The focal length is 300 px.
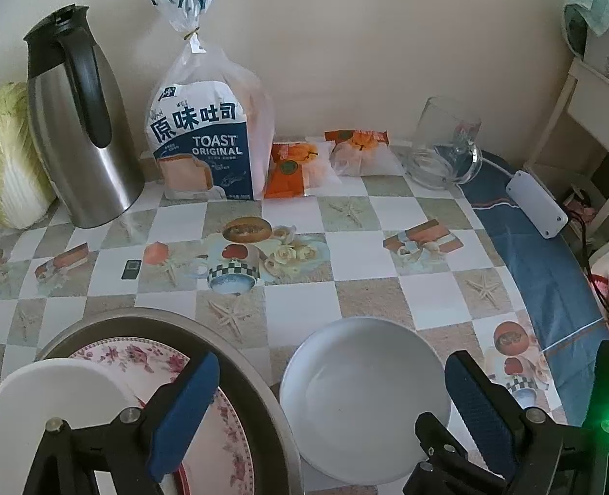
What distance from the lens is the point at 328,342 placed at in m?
0.199

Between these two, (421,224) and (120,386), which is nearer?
(120,386)

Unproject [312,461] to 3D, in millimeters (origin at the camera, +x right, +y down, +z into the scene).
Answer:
(2, 124, 142)

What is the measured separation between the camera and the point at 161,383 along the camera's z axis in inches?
7.26

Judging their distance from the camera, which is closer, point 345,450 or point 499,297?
point 345,450

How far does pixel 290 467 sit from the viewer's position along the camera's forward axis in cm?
13.2

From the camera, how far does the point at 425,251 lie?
31.6cm

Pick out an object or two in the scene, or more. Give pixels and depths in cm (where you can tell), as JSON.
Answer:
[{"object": "metal pan", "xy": [253, 374], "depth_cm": 17.2}, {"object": "steel thermos jug", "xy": [78, 131]}, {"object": "floral plate", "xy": [229, 443], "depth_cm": 15.3}, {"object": "glass mug", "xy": [447, 146]}, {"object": "cabbage", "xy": [5, 161]}, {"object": "plain white bowl", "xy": [365, 394], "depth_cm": 19.7}]

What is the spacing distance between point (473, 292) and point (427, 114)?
0.776ft

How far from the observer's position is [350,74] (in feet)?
1.255

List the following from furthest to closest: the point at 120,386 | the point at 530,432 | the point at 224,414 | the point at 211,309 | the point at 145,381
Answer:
the point at 211,309, the point at 145,381, the point at 224,414, the point at 120,386, the point at 530,432

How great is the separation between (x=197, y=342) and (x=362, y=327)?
4.56 inches

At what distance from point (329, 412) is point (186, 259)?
20.4 centimetres

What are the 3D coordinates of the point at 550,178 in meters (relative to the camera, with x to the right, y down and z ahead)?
(0.582, -0.182, 0.522)

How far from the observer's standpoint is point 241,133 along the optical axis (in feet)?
0.896

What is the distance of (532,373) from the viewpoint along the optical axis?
0.725 feet

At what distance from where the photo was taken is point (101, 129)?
0.720 ft

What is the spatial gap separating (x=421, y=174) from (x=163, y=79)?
0.351m
